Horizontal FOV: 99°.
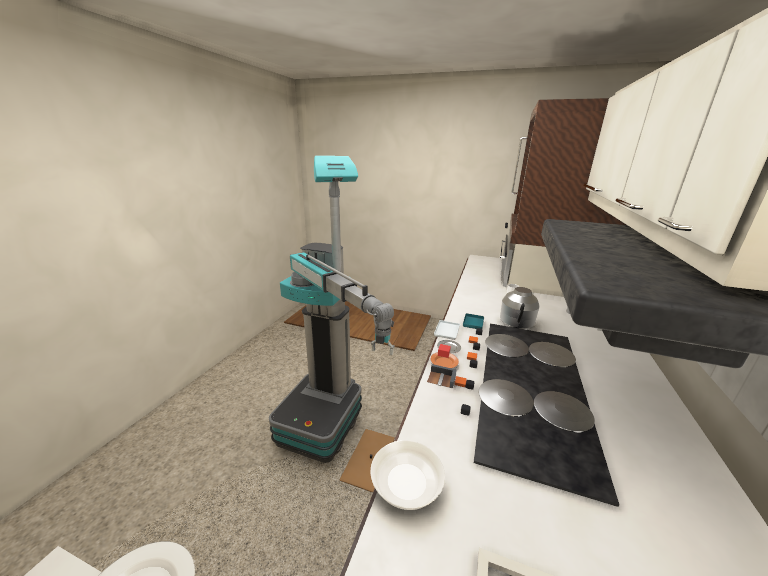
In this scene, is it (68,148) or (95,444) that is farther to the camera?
(95,444)

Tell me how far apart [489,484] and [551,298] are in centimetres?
175.0

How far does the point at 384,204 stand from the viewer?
3.78 m

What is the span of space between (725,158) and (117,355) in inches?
124.96

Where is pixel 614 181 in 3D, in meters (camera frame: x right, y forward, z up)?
(1.146, 1.629, 0.530)

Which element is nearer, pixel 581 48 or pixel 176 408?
pixel 581 48

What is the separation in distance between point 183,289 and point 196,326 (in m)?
0.37

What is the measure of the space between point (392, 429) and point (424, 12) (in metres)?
2.65

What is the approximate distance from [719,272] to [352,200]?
3.46 meters

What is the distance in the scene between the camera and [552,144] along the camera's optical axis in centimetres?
216.6

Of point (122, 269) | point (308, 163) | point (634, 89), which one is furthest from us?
point (308, 163)

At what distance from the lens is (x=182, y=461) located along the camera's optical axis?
7.142 ft

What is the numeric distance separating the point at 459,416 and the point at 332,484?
3.850 ft

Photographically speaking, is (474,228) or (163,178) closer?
(163,178)

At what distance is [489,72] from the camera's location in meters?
2.99

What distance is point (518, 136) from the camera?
309.9 cm

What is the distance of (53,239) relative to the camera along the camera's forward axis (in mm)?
1851

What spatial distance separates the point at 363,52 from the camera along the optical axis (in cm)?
253.5

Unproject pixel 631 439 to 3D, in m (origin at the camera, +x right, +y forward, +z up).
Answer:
(0.955, 1.263, -0.585)

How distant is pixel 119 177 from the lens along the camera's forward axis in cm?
212.0

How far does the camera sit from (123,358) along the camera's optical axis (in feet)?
7.60

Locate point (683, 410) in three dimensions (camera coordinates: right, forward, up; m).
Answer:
(1.292, 1.413, -0.528)

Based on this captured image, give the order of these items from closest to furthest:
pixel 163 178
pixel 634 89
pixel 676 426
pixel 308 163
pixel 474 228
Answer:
pixel 676 426 → pixel 634 89 → pixel 163 178 → pixel 474 228 → pixel 308 163
